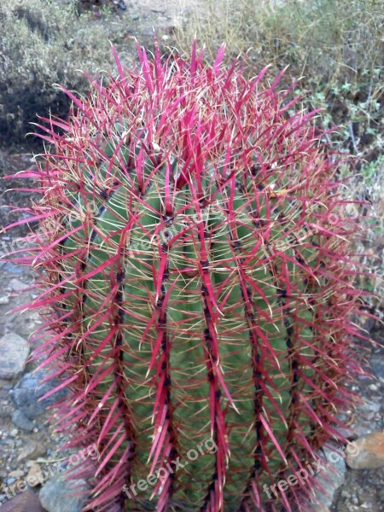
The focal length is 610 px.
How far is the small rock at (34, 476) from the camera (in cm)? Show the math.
Opposite edges: (34, 463), (34, 487)
Actual span: about 9.0 cm
Span in the image = 487 - 463 = 24 px
Depth = focal length * actual span / span in the image = 610 * 9.0 / 24 = 228.8 cm
